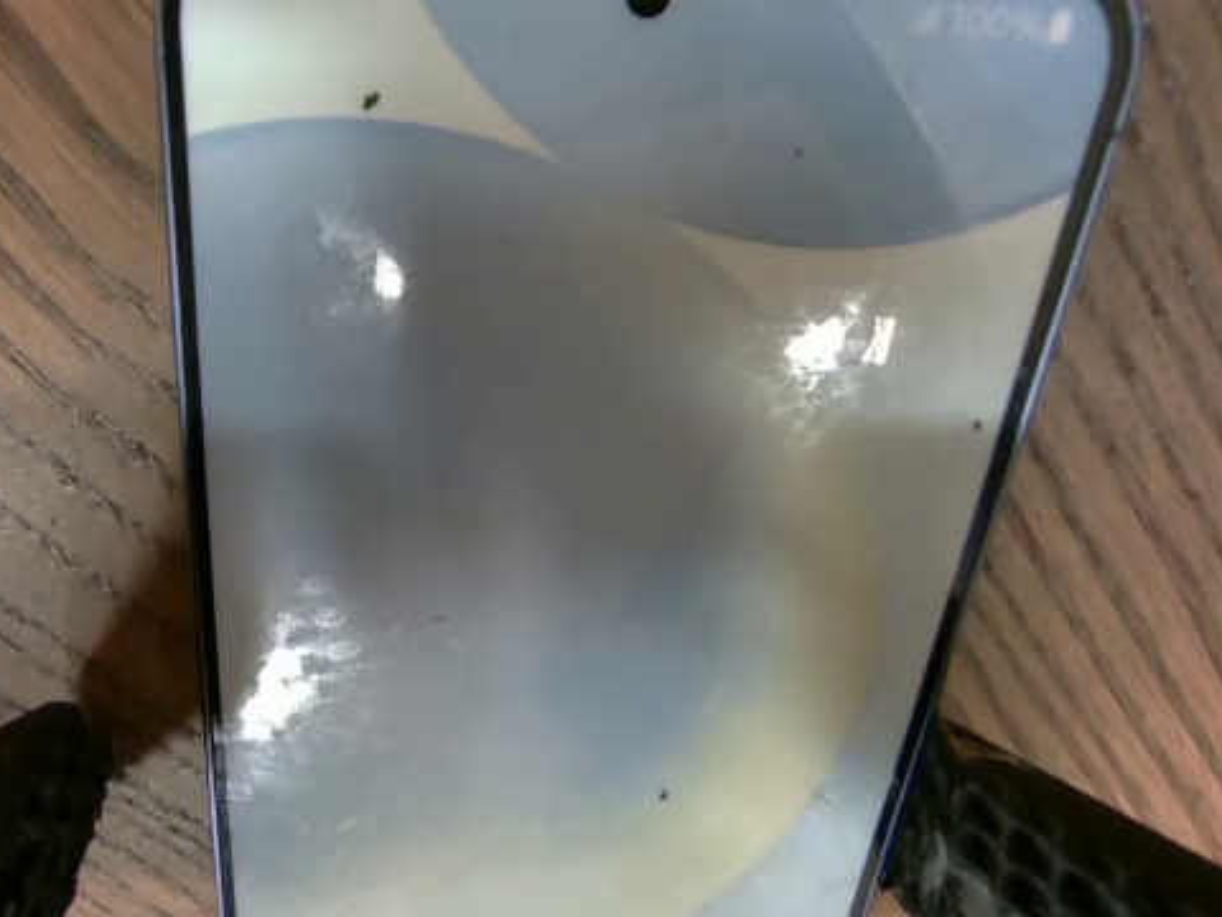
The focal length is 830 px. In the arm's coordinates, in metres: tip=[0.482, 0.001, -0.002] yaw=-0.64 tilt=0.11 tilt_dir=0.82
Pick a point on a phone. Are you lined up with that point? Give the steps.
Phone: at (627, 255)
Going straight down, the gripper lands at: (493, 753)
Error right in the image ≈ 0.010 m
Error up in the image ≈ 0.056 m
Image right, in the arm's axes = (cos(yaw), sin(yaw)) = (cos(-0.64), sin(-0.64)) = (0.802, -0.597)
Image up, in the arm's axes = (-sin(yaw), cos(yaw)) = (0.597, 0.802)
Move = error right × image right + error up × image up = 0.010 × (0.802, -0.597) + 0.056 × (0.597, 0.802) = (0.041, 0.039) m
Target = tip + move = (0.482, 0.001) + (0.041, 0.039) = (0.523, 0.040) m
Length of the move = √(0.041² + 0.039²) = 0.057 m
Lined up (within 0.02 m)? 0.057 ≥ 0.02, so no
